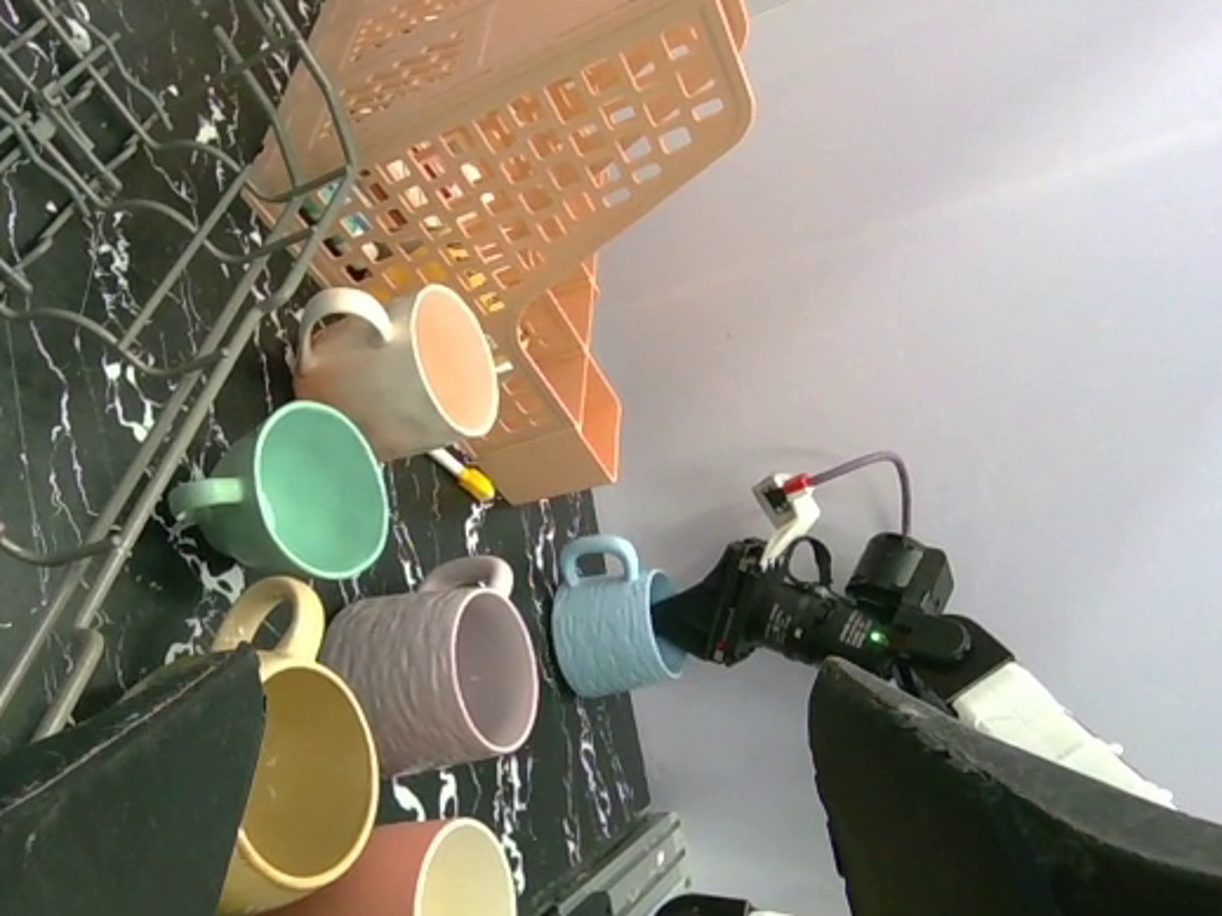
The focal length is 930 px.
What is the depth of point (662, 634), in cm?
77.7
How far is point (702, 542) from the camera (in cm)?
89.7
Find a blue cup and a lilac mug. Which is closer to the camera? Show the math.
Blue cup: at (608, 646), depth ~ 73.7 cm
Lilac mug: at (434, 658), depth ~ 46.0 cm
Compare the depths: 46.0 < 73.7
Answer: lilac mug
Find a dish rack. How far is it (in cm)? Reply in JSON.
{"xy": [52, 90], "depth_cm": 40.4}
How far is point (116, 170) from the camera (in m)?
0.44
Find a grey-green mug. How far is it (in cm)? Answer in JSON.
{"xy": [293, 502], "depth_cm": 47.6}
